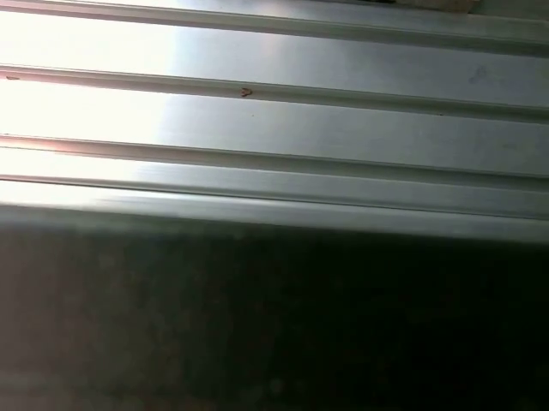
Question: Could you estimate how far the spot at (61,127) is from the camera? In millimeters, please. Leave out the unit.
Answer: 188

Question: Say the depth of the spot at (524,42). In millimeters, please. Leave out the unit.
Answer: 196

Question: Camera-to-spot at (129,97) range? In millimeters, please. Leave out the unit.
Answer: 191

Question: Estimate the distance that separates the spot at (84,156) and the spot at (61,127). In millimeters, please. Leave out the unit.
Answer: 22

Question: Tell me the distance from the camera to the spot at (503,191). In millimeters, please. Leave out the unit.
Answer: 188

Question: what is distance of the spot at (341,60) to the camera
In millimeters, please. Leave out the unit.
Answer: 195

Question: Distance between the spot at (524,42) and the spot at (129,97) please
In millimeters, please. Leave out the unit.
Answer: 230

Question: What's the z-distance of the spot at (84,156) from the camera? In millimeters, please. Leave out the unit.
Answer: 187

